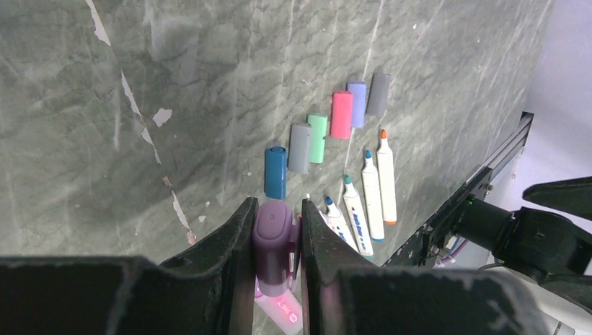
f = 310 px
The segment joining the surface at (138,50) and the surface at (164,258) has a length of 10.2 cm.
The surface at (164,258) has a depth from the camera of 16.1 cm.
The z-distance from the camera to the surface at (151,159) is 13.9 cm.
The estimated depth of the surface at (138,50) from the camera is 12.1 cm.
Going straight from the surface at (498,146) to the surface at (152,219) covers 56.0 cm.
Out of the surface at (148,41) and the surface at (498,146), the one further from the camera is the surface at (498,146).
